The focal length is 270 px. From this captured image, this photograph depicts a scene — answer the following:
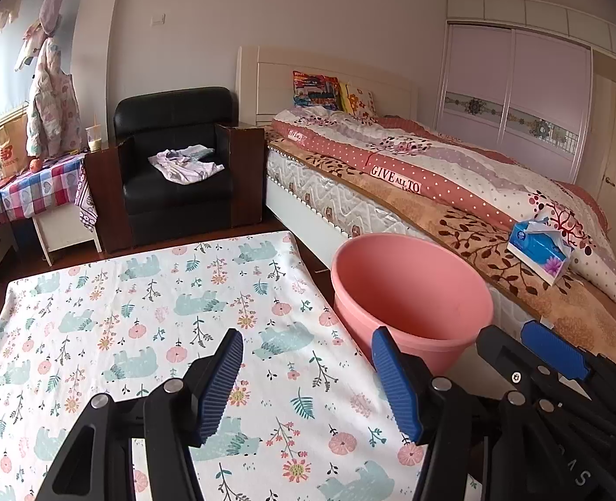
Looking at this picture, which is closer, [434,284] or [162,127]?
[434,284]

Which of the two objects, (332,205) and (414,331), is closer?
(414,331)

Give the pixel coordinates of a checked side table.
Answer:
(18, 190)

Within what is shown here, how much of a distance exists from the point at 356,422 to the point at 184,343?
18.6 centimetres

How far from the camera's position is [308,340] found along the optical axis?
0.27 meters

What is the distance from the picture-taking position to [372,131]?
3.480ft

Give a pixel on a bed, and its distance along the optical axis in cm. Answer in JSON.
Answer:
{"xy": [442, 195], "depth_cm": 61.3}

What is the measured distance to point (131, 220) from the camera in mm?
1107

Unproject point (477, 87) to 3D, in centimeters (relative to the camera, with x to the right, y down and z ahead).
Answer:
(181.1, -179.1, 209.6)

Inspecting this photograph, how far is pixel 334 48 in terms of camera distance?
1755 millimetres

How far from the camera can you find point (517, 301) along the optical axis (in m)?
0.40

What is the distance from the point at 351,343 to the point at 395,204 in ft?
1.64

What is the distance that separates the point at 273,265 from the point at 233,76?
1.83 metres

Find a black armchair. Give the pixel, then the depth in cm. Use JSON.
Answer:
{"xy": [176, 173], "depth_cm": 113.2}

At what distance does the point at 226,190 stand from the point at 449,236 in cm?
106.3

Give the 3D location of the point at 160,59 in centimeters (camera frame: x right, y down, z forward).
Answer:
(-99.6, -131.4, 128.5)

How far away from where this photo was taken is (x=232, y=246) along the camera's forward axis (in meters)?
0.39

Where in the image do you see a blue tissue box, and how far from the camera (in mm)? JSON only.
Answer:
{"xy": [537, 252], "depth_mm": 384}

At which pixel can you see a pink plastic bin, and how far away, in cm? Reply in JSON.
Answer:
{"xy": [411, 300], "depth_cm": 44.3}

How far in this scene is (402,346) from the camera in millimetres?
241

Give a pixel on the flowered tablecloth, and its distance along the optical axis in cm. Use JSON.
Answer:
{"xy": [136, 309], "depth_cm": 27.6}

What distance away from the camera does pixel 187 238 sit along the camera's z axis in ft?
4.30
